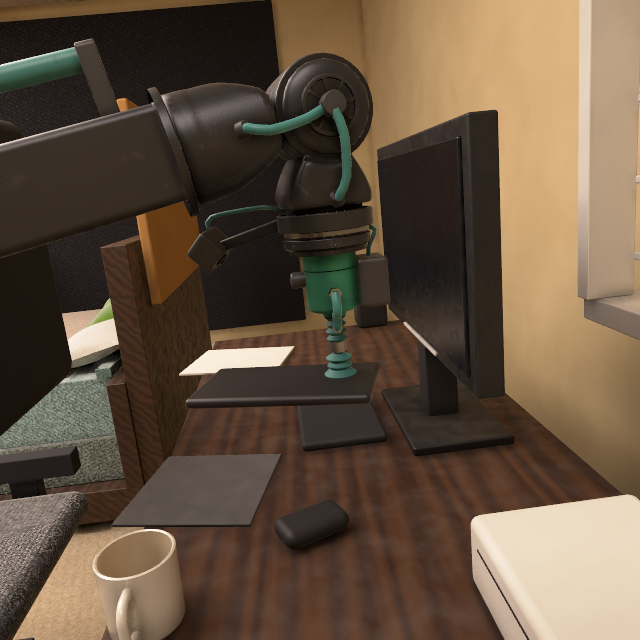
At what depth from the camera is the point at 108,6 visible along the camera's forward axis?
3933 millimetres

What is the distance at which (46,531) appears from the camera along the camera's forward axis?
4.074ft

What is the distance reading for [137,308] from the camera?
2019 mm

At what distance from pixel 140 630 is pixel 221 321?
3922 millimetres

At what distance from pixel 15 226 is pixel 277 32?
4.25 metres

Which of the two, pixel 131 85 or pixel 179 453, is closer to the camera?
pixel 179 453

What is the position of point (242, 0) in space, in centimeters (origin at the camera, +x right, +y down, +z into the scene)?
(-55.2, -227.7, 399.4)

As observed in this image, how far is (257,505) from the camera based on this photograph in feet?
2.83

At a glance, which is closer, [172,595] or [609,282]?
[172,595]

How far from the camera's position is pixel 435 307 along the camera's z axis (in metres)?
0.92

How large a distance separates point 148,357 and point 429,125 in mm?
1733

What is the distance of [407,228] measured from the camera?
41.41 inches

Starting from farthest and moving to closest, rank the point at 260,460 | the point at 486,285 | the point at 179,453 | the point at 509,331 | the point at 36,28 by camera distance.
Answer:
1. the point at 36,28
2. the point at 509,331
3. the point at 179,453
4. the point at 260,460
5. the point at 486,285

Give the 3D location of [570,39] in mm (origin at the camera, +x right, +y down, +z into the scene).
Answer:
(640, -716, 1431)

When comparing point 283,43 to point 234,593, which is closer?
point 234,593

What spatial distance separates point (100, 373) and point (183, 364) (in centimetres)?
62.9

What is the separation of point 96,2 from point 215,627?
14.490 feet

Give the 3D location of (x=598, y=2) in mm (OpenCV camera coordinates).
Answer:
(504, -575, 1015)

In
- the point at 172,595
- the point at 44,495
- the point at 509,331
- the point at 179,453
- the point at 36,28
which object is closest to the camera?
the point at 172,595

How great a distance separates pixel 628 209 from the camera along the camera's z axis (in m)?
1.10

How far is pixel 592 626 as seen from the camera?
46.9cm

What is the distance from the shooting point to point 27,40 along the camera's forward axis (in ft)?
12.83

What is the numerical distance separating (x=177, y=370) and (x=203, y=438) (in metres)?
1.51
